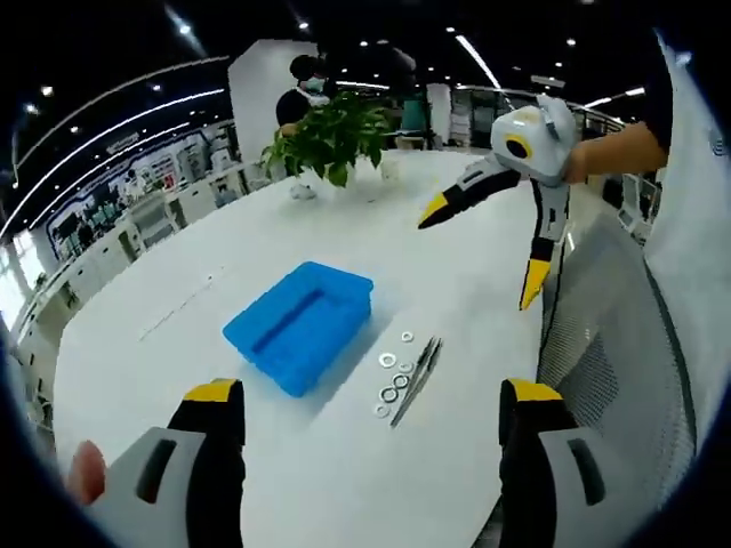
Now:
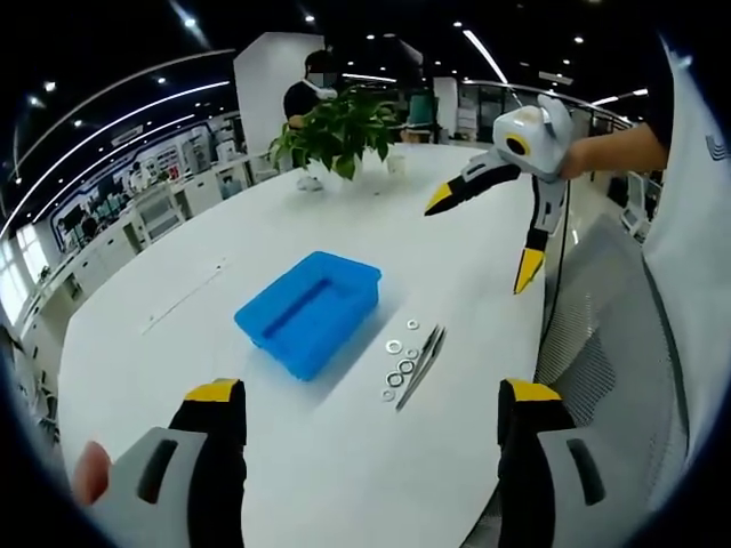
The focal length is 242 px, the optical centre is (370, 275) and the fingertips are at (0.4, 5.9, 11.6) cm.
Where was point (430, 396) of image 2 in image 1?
[427, 410]
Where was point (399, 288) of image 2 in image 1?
[392, 299]
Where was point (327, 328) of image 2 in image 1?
[317, 341]
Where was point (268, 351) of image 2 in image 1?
[259, 366]
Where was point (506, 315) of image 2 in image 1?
[504, 325]
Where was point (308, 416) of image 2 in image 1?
[302, 431]
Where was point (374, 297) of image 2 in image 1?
[366, 308]
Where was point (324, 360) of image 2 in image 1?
[317, 374]
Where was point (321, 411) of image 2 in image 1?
[315, 426]
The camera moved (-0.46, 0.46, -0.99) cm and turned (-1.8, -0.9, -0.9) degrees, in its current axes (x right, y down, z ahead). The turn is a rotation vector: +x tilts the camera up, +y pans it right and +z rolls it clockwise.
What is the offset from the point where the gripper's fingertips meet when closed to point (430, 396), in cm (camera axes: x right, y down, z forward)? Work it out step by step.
Match in image 1: (427, 410)
Lens distortion: too large to triangulate
Depth by eye ≈ 22.4 cm
Right of the camera ≈ 6.3 cm
Down from the camera ≈ 12.6 cm
Offset = (right, down, depth) − fingertips = (6.3, 12.6, 22.4) − (0.4, 5.9, 11.6) = (5.9, 6.7, 10.8) cm
Between the fingers? no
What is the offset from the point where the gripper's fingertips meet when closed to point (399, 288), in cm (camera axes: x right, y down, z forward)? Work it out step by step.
Match in image 1: (392, 299)
Lens distortion: small
Corrected for the turn = (392, 299) rotated by (1.8, 0.9, 0.9) degrees = (395, 292)
Shift in x = 395 − 399 = -4 px, too small to triangulate
Depth by eye ≈ 36.5 cm
Right of the camera = (x − centre x) × depth / focal length = (399 − 370) × 36.5 / 242 = 4.4 cm
Down from the camera = (y − centre y) × depth / focal length = (288 − 275) × 36.5 / 242 = 2.0 cm
Offset = (right, down, depth) − fingertips = (4.4, 2.0, 36.5) − (0.4, 5.9, 11.6) = (4.0, -3.9, 24.9) cm
Between the fingers? no
